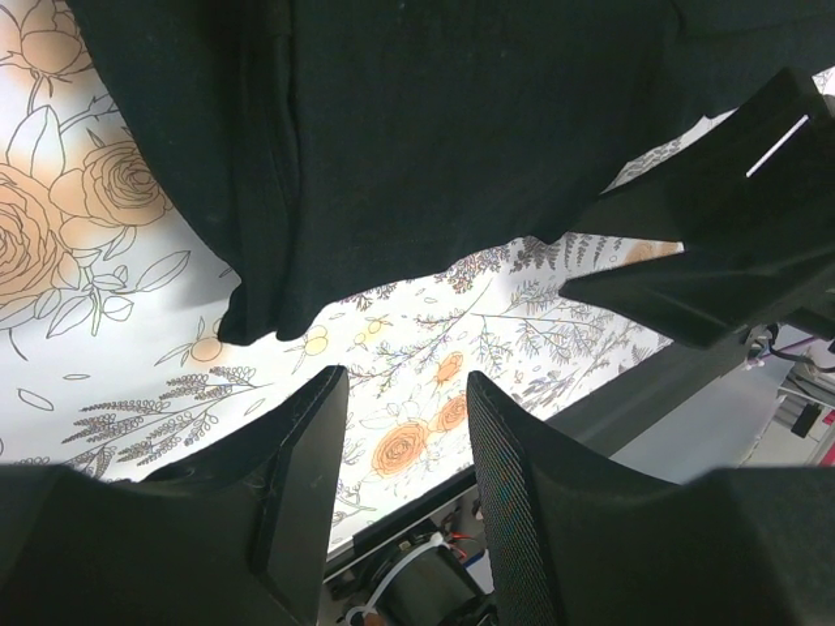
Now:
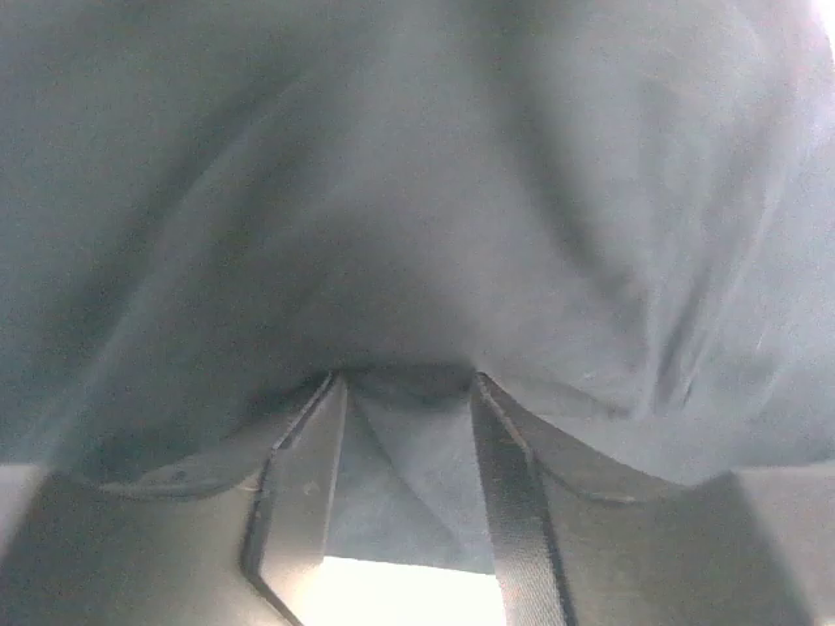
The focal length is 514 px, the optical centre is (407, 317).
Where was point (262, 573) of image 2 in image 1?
on the gripper
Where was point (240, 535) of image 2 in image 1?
on the gripper
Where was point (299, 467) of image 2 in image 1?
on the gripper
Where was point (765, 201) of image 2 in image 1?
out of view
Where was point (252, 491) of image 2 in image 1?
on the gripper
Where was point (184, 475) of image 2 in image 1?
on the gripper
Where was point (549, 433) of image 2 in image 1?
on the gripper
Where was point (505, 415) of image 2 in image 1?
on the gripper
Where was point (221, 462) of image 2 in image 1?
on the gripper
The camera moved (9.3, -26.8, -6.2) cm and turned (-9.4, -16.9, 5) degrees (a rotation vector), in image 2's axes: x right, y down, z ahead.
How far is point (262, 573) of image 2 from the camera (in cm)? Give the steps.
Same point in image 1: it moves with the camera, so can't triangulate
Estimated depth ≈ 7.2 cm
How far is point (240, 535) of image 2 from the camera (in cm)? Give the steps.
Same point in image 1: it moves with the camera, so can't triangulate
Estimated depth ≈ 6.4 cm
